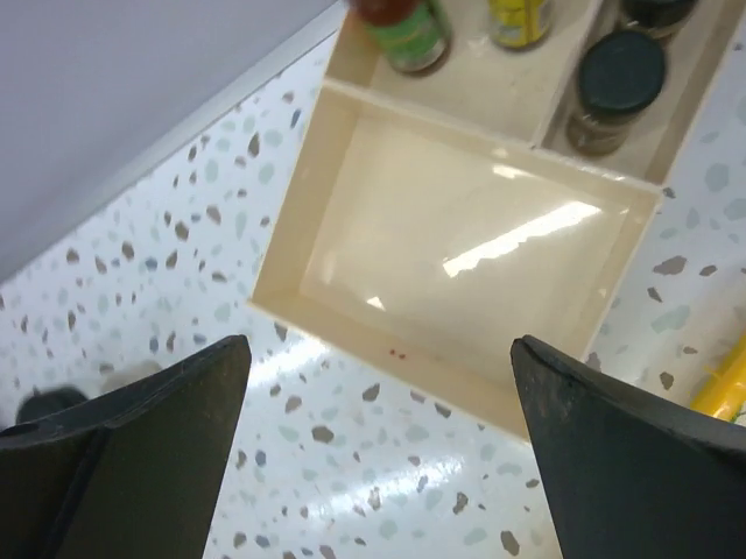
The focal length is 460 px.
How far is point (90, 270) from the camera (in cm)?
48.0
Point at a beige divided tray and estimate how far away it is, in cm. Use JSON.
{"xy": [444, 232], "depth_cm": 35.8}
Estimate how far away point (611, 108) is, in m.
0.223
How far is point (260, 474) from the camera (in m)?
0.429
